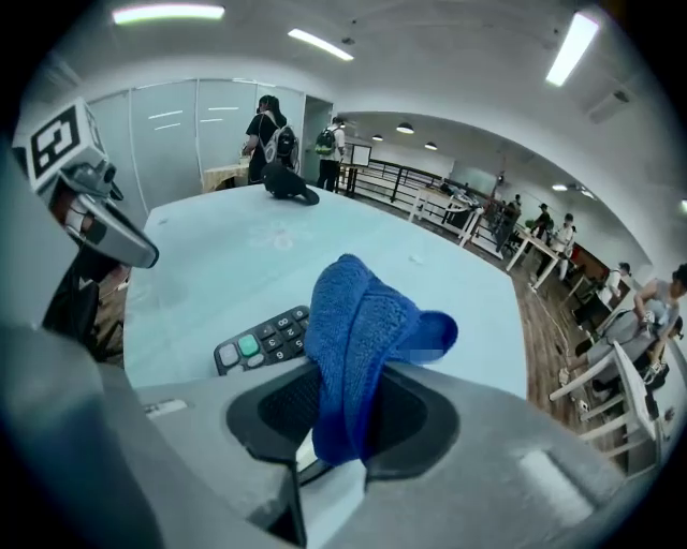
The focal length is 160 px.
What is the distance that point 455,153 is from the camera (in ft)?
9.857

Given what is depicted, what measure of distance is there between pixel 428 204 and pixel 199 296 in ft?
12.516

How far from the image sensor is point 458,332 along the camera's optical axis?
214mm

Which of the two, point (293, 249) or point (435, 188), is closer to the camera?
point (293, 249)

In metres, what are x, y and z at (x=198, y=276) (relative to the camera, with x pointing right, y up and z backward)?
(-0.251, -0.001, -0.220)

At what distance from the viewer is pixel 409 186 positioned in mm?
3279

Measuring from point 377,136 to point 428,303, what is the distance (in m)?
5.380

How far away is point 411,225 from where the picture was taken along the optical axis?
54.7 centimetres

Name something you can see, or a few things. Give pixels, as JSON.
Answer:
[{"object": "blue terry cloth", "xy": [360, 322]}]

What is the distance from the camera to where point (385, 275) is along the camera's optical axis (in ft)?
0.977

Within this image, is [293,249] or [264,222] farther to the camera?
[264,222]

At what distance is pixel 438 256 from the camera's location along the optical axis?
39.7 centimetres

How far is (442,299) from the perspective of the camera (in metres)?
0.268

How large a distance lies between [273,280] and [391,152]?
5.235 meters

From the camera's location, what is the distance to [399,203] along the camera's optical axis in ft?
11.410

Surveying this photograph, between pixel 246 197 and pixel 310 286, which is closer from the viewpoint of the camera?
pixel 310 286

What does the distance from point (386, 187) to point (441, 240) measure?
3.633 metres

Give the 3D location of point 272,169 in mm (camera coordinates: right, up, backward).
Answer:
(-263, 376, -490)
